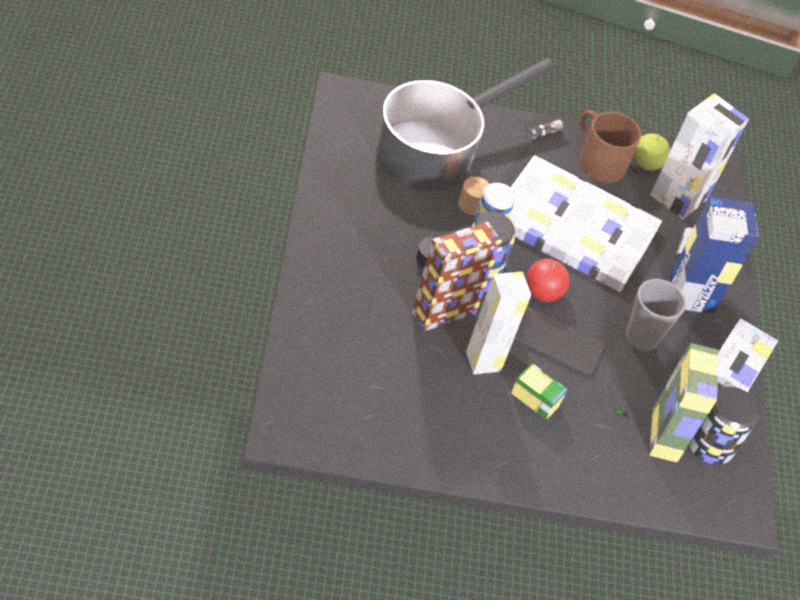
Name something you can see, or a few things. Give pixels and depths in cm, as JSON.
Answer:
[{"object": "book", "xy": [580, 223], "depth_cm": 223.3}, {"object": "cylinder", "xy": [472, 194], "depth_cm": 220.3}]

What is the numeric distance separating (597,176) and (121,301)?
1.131m

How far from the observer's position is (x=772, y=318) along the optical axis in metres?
3.186

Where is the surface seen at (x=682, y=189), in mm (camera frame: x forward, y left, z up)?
(2275, -481, 188)

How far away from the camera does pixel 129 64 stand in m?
3.351

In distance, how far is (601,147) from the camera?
2280 mm

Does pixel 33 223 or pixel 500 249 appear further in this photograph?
pixel 33 223

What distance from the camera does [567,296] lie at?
2.161 m

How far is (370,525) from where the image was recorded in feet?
8.753

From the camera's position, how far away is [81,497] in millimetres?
2601

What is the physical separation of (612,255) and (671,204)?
187mm

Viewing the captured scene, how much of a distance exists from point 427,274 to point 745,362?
50.6 cm

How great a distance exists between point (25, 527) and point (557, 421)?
3.672 feet

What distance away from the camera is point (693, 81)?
3.673 m

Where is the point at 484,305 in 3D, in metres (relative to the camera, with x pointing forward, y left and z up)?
(1.957, -0.124, -0.008)

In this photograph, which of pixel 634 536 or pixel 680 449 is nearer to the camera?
pixel 680 449

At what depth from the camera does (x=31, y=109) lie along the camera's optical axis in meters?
3.202

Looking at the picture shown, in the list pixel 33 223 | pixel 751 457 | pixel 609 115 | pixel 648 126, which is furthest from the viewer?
pixel 648 126
